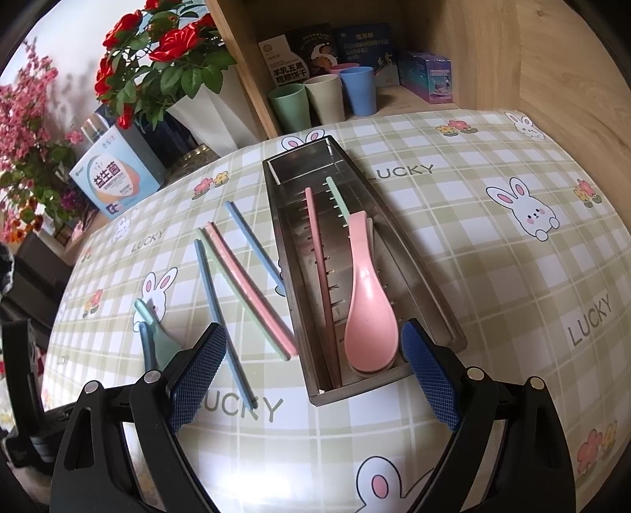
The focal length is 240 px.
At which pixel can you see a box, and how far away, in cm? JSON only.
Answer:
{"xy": [113, 176], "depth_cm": 47.9}

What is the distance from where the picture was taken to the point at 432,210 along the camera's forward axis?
22.3 cm

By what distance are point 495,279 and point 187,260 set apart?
34.1cm

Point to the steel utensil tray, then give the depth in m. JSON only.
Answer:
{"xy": [418, 260], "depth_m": 0.154}

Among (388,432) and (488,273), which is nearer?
(388,432)

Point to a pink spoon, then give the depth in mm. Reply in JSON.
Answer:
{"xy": [368, 311], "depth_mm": 164}

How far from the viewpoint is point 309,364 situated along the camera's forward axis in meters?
0.14

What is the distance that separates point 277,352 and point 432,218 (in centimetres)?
19.0

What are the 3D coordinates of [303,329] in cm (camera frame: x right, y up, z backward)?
(-0.5, -4.3, -15.1)

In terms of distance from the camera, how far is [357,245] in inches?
7.56

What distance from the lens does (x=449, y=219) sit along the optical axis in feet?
0.69

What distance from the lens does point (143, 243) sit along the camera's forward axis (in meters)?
0.36

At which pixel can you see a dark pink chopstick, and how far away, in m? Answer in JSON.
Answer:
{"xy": [321, 268], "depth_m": 0.219}

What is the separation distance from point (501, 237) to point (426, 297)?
123 mm

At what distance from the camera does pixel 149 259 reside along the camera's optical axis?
1.059 ft

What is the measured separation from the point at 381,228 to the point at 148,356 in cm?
27.4

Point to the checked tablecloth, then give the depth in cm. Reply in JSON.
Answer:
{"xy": [513, 296], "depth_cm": 14.9}

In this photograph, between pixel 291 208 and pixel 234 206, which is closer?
pixel 291 208

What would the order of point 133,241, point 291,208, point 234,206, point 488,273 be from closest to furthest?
point 488,273 → point 291,208 → point 234,206 → point 133,241

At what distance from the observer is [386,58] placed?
0.46m

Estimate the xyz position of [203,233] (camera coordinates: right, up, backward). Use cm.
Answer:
(-14.8, 4.0, -31.1)

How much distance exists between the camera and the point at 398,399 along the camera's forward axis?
0.464 ft

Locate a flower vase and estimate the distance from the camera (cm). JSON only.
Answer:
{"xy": [204, 113], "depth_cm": 34.5}
